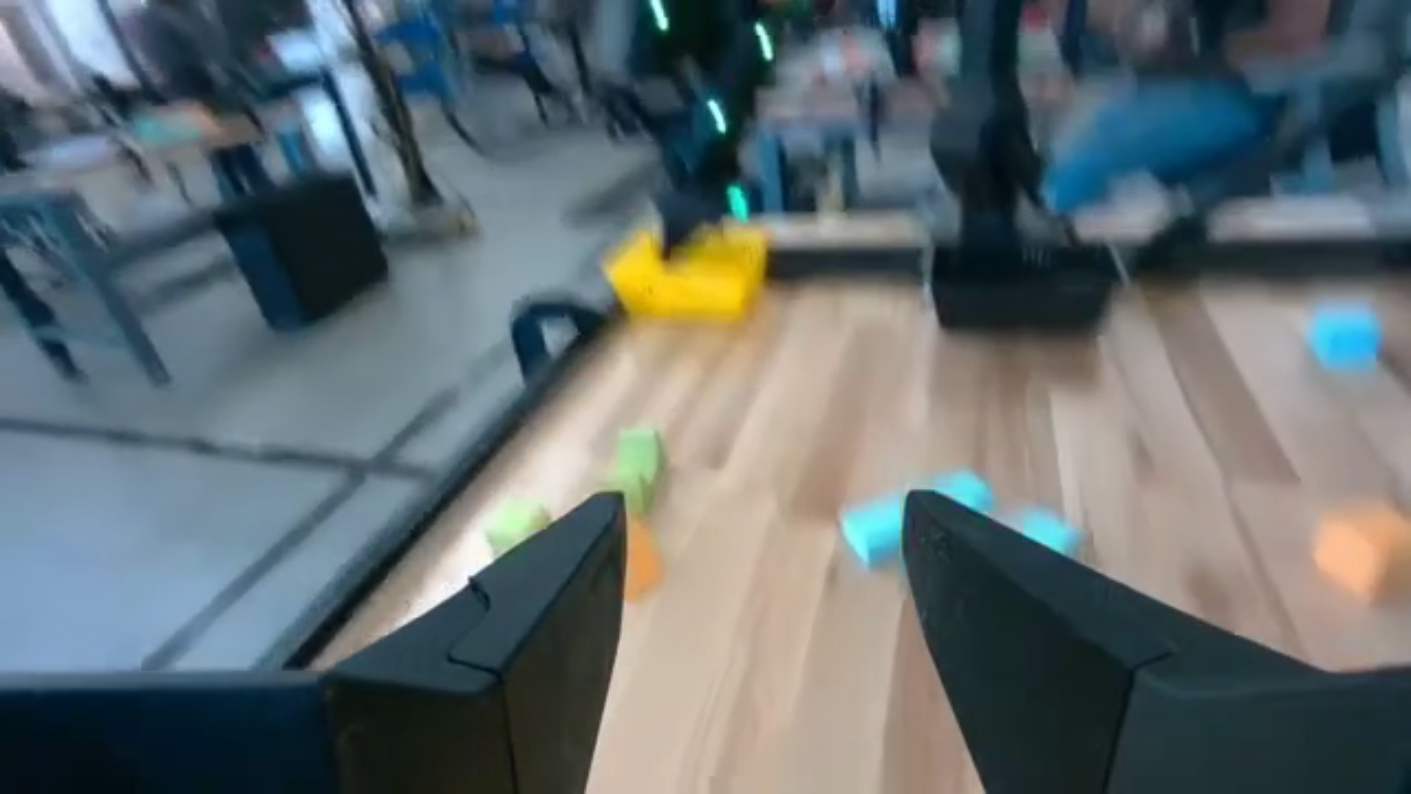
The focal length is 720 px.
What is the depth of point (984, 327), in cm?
61.4
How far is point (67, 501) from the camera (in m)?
2.243
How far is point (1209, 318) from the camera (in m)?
0.593
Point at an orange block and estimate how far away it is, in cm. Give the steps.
Location: (1363, 532)
Endpoints: (1362, 508), (1362, 601)
Apparent size = 601 - 508 = 93 px
Physical size ≈ 4.6 cm
Distance from the camera = focal length * physical size / apparent size = 720 * 4.6 / 93 = 35.6 cm
